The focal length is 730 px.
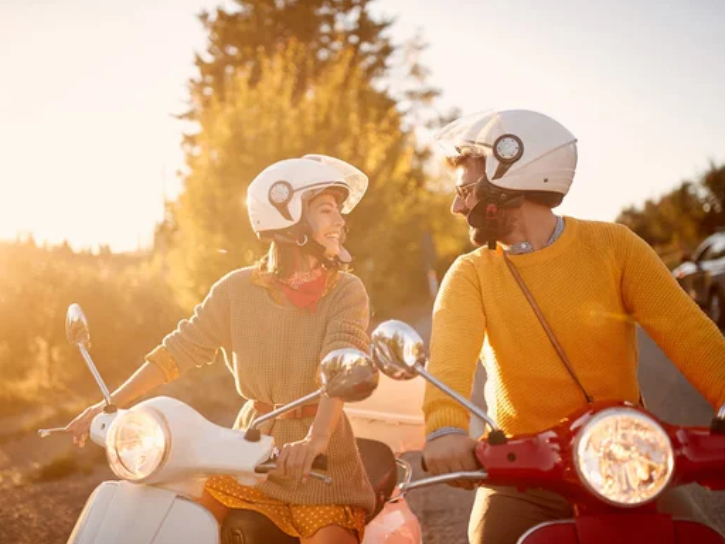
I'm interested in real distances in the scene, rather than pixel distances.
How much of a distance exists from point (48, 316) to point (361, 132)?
6.57m

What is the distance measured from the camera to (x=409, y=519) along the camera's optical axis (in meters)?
3.01

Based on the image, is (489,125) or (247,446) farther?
(489,125)

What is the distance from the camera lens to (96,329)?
10.7 meters

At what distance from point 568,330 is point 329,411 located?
2.78 feet

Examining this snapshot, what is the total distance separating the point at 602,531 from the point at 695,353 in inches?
33.6

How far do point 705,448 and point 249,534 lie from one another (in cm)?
141

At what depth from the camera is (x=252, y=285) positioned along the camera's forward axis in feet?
10.2

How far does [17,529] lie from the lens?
476 centimetres

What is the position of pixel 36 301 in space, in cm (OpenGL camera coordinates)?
(-440, -39, -971)

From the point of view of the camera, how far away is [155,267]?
13313 millimetres

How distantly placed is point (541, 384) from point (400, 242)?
21.6 metres

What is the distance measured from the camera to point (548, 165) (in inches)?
97.7

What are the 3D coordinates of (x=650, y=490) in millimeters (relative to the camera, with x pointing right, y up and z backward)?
(609, -462, -1557)

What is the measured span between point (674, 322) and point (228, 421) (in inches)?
236

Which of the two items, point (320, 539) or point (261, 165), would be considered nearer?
point (320, 539)

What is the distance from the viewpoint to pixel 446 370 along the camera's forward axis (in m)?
2.40

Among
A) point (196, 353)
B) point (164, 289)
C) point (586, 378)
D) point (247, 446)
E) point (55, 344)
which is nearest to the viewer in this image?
point (247, 446)

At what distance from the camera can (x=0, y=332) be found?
911cm

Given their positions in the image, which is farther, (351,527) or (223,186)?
(223,186)

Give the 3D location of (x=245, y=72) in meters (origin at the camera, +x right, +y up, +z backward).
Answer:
(-1.99, 3.38, -12.32)

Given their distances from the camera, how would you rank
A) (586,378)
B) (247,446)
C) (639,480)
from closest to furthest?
(639,480) → (247,446) → (586,378)

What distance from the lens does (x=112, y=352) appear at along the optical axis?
10.7 metres
